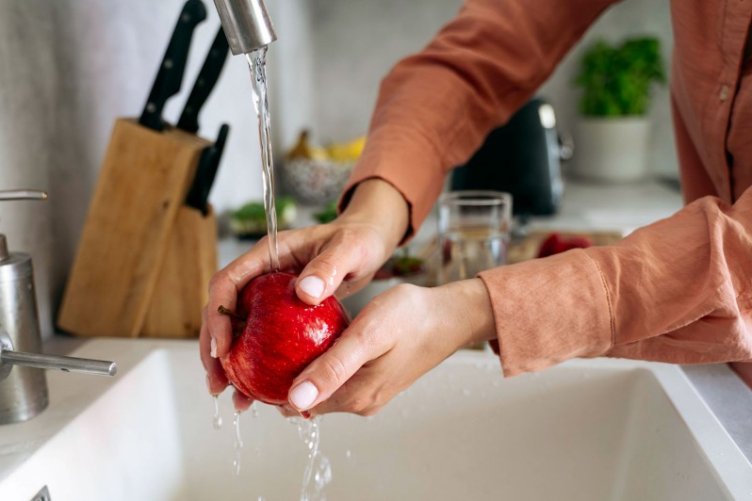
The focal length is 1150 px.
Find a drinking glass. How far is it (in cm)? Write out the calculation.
Position in the image: (472, 233)
Endpoints: (448, 282), (489, 190)
Span in the image = √((489 - 448)² + (282 - 190)²) = 101 px
Physical span ≈ 10.2 cm
Depth = focal length · physical span / span in the image = 1150 · 10.2 / 101 = 116.1 cm
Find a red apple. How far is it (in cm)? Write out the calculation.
Position in the image: (278, 336)
Endpoints: (240, 391), (302, 301)
Span in the image = √((302 - 240)² + (391 - 301)²) = 109 px
Physical span ≈ 7.0 cm
Depth = focal length · physical span / span in the image = 1150 · 7.0 / 109 = 73.9 cm
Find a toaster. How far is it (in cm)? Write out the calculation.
Position in the image: (520, 161)
Endpoints: (452, 189), (556, 126)
Span in the image = √((556 - 452)² + (189 - 126)²) = 122 px
Physical span ≈ 16.5 cm
Depth = focal length · physical span / span in the image = 1150 · 16.5 / 122 = 155.5 cm
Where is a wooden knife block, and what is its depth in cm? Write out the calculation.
Position in the image: (142, 240)
Endpoints: (124, 335), (161, 132)
Span in the image = √((161 - 124)² + (335 - 132)²) = 206 px
Physical span ≈ 18.1 cm
Depth = focal length · physical span / span in the image = 1150 · 18.1 / 206 = 101.0 cm
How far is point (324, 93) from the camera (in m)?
2.097
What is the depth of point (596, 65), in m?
1.921
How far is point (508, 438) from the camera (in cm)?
92.0
